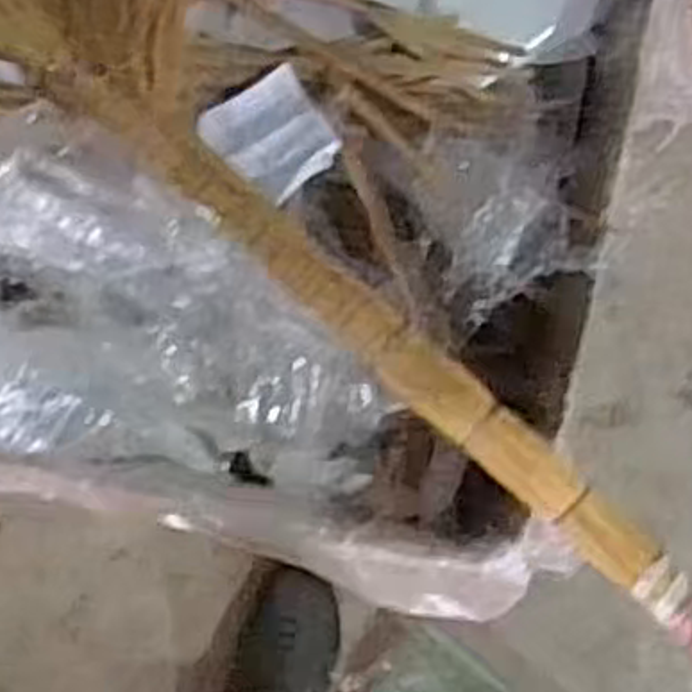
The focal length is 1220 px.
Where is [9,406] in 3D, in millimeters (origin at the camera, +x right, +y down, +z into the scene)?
(-206, 38, 777)

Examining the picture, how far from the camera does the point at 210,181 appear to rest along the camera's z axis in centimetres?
80.6

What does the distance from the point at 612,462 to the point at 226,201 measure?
68.0 centimetres

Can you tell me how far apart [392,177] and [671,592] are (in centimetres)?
34.9

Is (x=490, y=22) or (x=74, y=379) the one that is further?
(x=490, y=22)

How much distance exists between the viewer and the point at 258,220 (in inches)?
31.88

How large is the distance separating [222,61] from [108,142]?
0.377ft

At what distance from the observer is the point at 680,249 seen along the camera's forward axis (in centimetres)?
136.0

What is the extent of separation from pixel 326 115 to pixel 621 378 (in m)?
0.585

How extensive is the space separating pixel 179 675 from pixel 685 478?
0.588m

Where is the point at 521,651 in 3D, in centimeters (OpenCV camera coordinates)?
(19.4, 33.9, 132.3)

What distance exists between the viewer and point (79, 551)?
1.278m

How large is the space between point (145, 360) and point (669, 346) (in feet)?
2.388

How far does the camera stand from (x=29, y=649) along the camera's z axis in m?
1.269

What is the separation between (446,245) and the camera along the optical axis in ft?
2.871

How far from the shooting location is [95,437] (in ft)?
2.746

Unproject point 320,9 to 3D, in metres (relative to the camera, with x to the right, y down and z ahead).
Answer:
(-0.016, -0.239, 0.890)

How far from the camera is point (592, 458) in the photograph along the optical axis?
1326 millimetres

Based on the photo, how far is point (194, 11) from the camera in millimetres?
864
